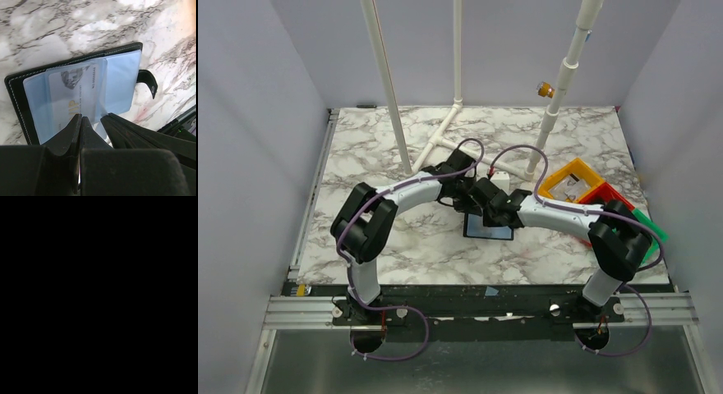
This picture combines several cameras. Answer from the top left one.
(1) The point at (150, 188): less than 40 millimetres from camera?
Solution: yes
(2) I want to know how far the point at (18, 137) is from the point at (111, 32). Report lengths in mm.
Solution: 150
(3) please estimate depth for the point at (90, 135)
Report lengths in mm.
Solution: 94
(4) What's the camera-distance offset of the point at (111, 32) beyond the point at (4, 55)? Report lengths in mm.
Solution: 50
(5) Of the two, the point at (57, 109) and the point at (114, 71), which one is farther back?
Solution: point at (114, 71)
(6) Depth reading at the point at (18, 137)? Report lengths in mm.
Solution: 165
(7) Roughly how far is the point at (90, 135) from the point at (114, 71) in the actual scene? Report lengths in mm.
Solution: 106
